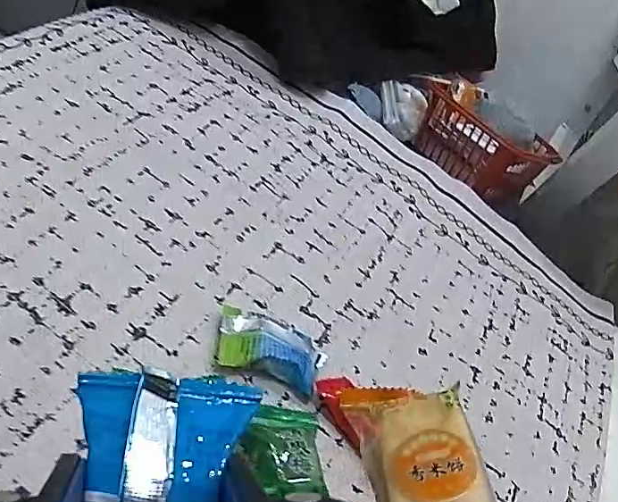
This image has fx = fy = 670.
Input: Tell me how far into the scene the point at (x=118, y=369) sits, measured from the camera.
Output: It's about 343 mm away.
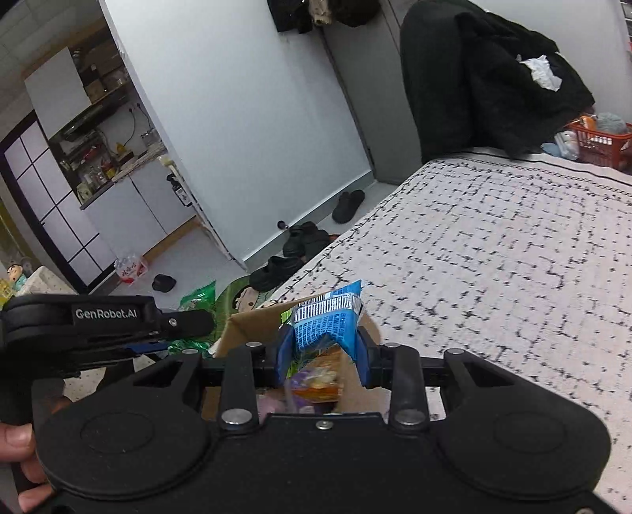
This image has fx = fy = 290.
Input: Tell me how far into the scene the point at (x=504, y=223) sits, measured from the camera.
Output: It's about 379 mm away.
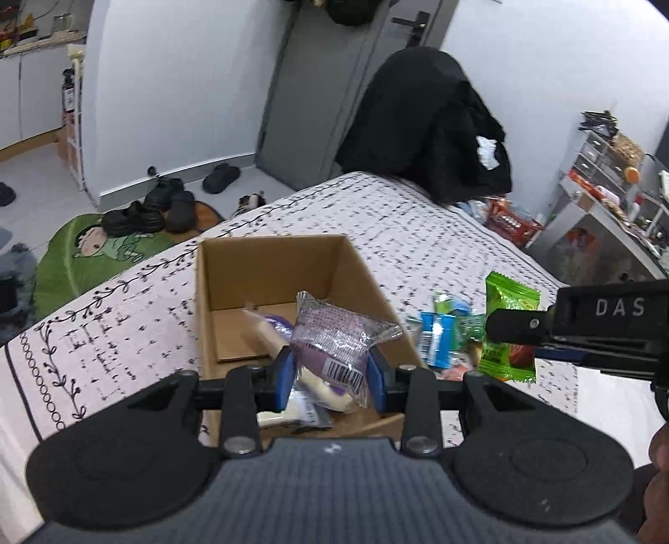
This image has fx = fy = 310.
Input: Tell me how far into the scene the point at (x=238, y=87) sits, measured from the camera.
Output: It's about 1255 mm away.
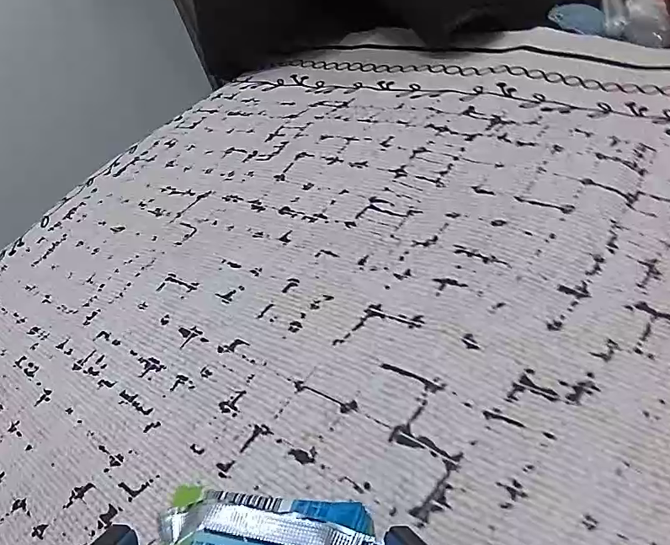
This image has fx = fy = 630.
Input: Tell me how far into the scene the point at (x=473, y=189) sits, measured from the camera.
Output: It's about 274 mm away.
